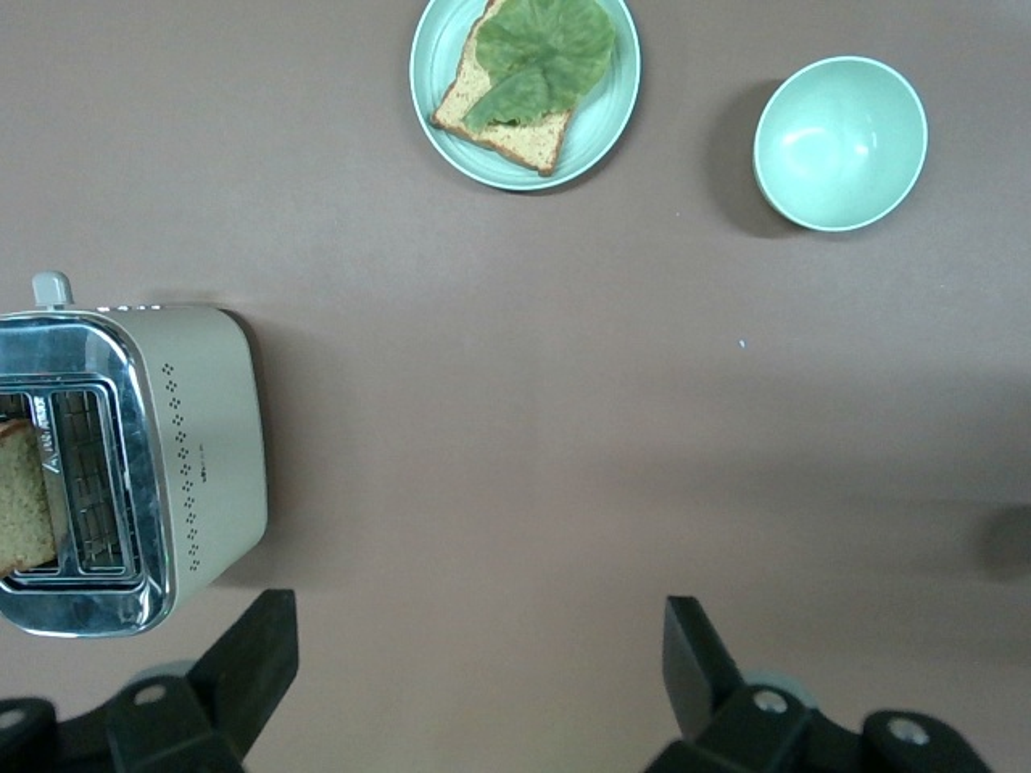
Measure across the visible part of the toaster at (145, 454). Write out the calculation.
True size ≈ 17.6 cm
Edge pixels: (41, 454), (263, 454)
Size in the image = 263 − 41 = 222 px
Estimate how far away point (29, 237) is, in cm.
60.7
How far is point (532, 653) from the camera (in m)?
0.643
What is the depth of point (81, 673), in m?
0.682
